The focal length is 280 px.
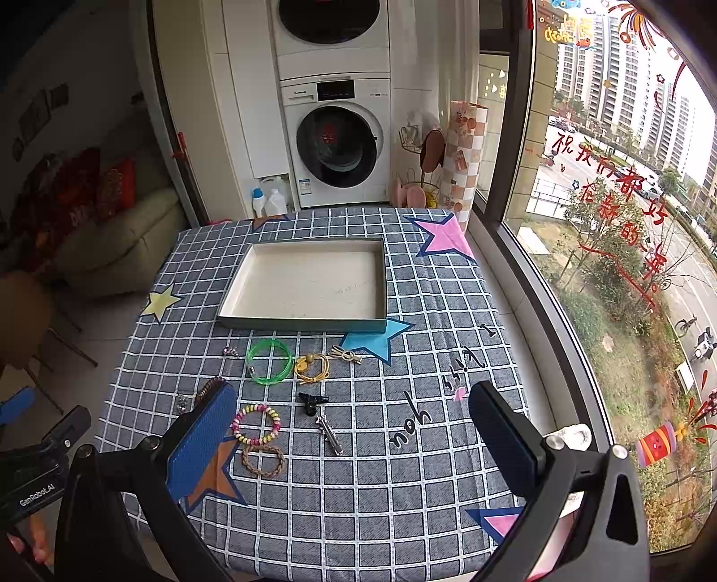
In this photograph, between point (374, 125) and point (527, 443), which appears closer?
point (527, 443)

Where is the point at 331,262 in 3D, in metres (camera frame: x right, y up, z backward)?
(-0.041, 0.089, -0.563)

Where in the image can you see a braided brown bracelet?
(264,461)

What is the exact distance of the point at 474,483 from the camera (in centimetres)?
28.2

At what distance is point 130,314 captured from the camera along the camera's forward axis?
1.247m

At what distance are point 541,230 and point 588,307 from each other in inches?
17.48

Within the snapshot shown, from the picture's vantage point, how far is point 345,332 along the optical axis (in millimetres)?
452

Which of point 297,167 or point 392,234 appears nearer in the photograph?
point 392,234

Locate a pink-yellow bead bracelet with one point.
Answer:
[256,423]

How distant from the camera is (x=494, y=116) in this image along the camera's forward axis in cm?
104.2

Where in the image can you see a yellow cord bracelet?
(312, 368)

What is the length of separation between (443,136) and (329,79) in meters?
0.675

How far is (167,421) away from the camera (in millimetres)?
350

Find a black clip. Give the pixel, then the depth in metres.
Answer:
(312, 401), 0.363 metres

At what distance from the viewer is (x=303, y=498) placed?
11.28 inches

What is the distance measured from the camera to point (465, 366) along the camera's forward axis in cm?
39.3

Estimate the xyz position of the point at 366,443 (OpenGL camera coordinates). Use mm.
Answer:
(21, -184, -334)

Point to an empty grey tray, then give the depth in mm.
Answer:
(304, 323), 439 mm

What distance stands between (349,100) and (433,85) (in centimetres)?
52.8

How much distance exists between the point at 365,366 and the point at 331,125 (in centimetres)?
132.6

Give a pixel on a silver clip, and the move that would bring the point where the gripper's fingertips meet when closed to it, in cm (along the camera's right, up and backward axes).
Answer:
(330, 435), offset (-2.9, -13.6, -20.8)

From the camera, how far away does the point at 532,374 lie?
38.17 inches
